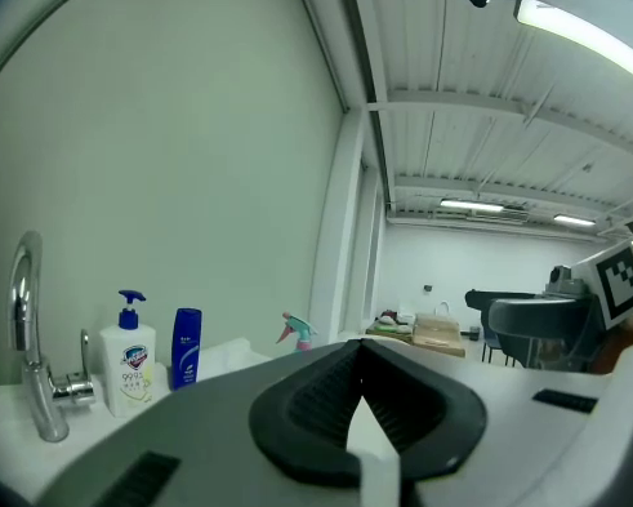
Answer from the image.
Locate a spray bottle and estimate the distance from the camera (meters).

x=295, y=327, 0.41 metres

